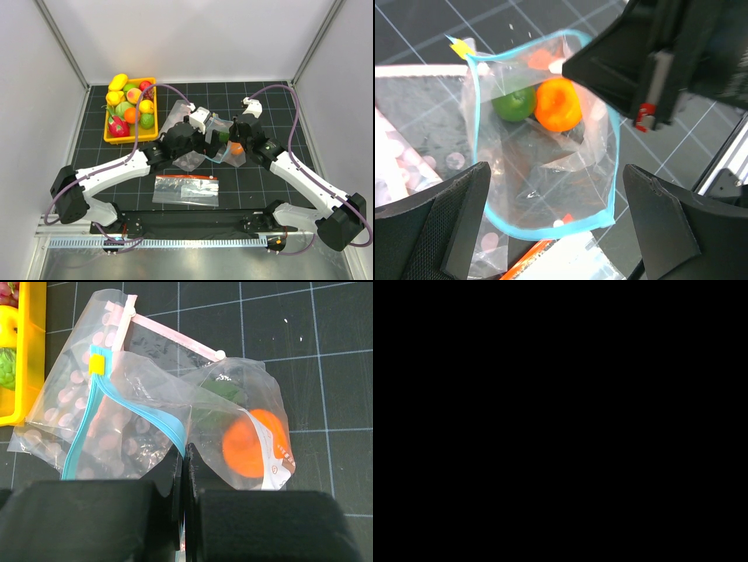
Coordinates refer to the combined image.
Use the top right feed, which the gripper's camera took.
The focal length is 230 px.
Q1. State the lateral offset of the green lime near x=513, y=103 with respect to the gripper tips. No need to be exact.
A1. left: 0.06 metres

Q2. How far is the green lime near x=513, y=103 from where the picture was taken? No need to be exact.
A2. approx. 0.33 metres

